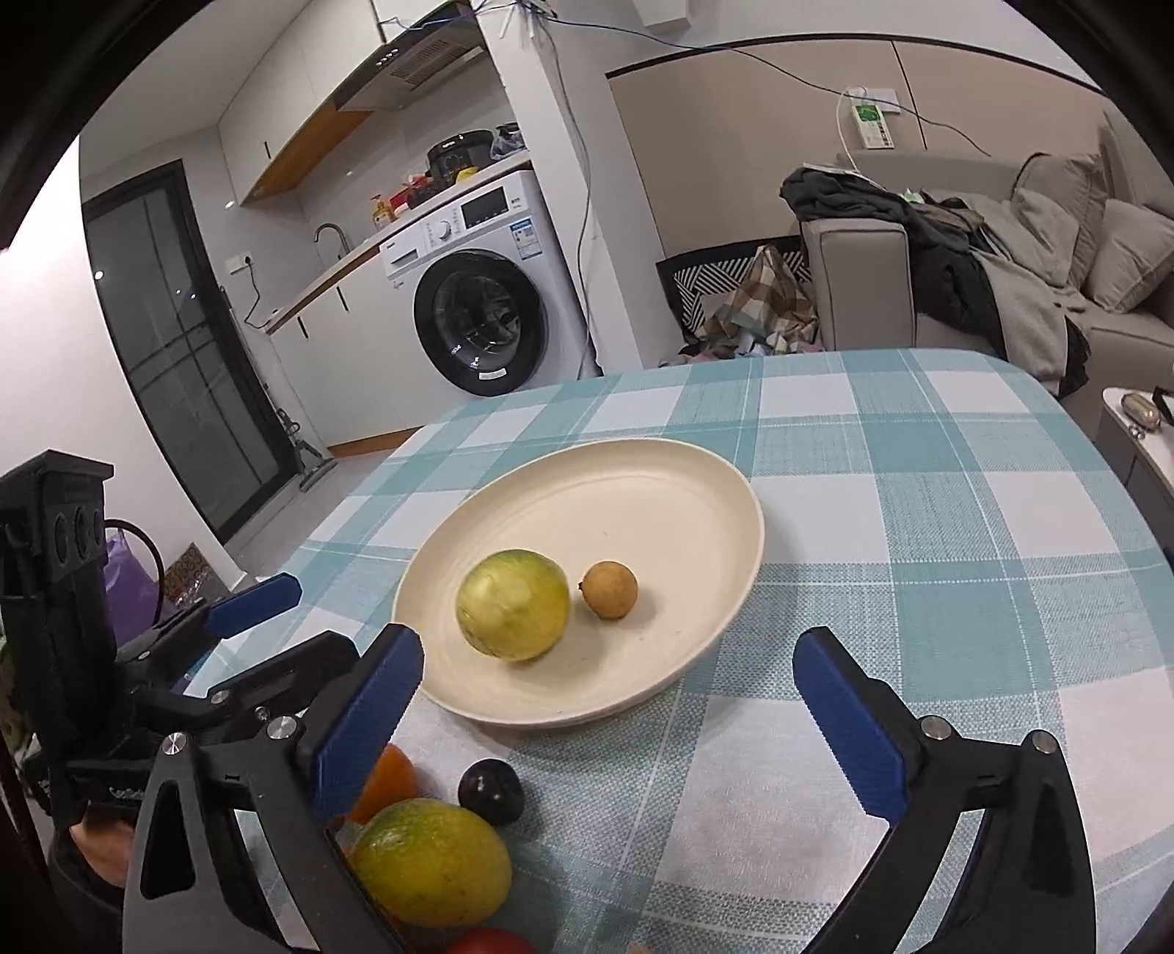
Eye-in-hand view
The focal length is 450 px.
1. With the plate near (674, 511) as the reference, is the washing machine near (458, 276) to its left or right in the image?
left
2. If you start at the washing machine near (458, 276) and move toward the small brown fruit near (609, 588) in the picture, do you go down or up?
down
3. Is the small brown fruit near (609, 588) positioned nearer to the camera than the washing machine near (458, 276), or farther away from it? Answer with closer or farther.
closer
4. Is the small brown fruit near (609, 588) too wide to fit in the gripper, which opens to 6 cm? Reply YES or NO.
NO
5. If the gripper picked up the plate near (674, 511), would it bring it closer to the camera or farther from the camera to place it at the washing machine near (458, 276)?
farther
